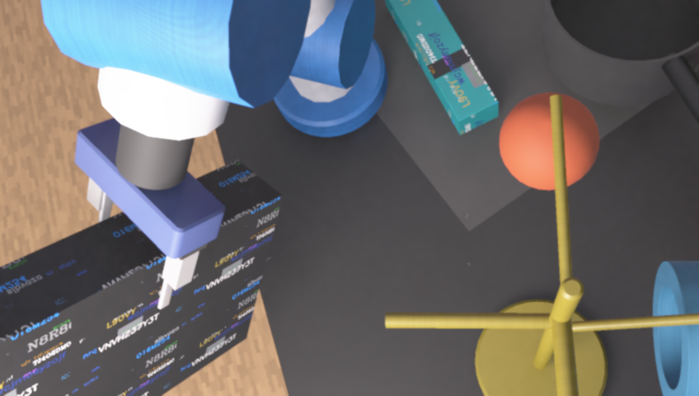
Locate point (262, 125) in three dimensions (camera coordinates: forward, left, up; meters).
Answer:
(0.873, 0.098, 0.082)

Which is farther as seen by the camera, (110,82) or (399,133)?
(399,133)

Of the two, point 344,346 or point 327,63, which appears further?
point 344,346

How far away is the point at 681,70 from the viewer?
2.314ft

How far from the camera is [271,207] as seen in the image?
62.6 cm

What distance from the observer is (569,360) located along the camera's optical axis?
1.576 feet

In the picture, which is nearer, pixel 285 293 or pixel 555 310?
pixel 555 310

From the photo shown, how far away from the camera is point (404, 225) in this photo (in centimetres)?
80.5

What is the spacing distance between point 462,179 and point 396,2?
21.2 cm

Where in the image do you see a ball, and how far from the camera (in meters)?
(536, 140), 0.501 meters

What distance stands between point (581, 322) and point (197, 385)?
1.19 meters

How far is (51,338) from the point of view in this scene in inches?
19.64

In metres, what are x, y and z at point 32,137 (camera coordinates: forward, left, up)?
(1.861, 0.764, 0.146)

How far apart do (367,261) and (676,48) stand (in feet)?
1.30

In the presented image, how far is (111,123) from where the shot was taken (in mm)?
515

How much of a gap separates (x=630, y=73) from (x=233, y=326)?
44.3 centimetres

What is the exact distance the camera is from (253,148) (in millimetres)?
866

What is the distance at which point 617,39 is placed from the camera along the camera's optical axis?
2.716 feet
